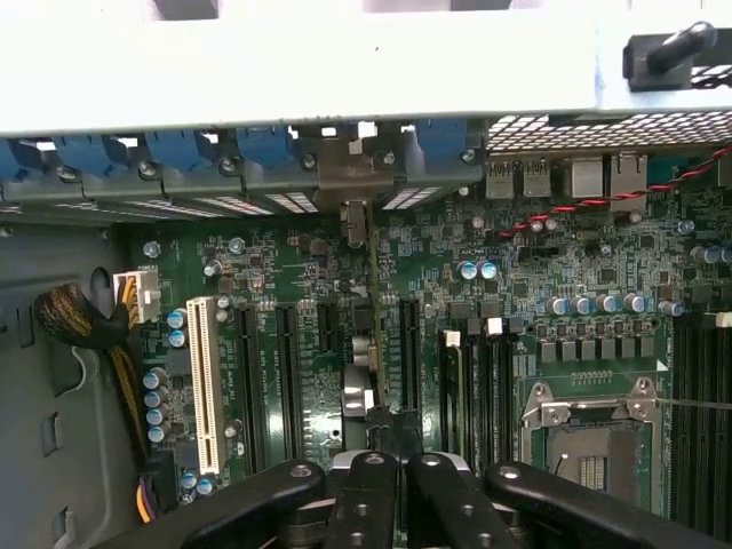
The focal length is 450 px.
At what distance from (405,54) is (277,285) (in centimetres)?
16.4

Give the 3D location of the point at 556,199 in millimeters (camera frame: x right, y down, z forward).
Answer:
(94, -39, 220)

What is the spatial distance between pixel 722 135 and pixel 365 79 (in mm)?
177

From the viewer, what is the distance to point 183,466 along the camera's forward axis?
22.5 centimetres

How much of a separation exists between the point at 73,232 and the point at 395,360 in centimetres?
15.5

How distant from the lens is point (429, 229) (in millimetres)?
225

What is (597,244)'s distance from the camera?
22.8cm

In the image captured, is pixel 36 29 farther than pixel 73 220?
No

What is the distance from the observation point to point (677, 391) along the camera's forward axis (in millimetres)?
234

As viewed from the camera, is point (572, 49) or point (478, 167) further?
point (478, 167)

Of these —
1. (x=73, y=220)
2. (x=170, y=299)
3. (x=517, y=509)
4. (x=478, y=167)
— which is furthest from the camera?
(x=170, y=299)

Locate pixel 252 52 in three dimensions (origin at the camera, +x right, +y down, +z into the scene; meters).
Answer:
(-0.018, -0.037, 0.072)

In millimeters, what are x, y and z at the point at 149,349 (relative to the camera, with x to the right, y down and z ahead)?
(-108, 35, 224)

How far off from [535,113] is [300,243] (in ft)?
0.52

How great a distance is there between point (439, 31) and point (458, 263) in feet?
0.53

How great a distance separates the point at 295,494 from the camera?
0.09 meters

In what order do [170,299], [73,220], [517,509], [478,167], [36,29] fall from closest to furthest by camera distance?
[36,29] < [517,509] < [478,167] < [73,220] < [170,299]

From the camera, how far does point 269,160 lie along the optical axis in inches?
4.15

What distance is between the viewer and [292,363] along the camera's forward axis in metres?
0.23

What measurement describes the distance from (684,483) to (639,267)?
0.393 feet

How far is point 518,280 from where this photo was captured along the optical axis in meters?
0.23

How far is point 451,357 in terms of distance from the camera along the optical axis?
0.21 metres

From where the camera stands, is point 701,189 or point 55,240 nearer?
point 55,240
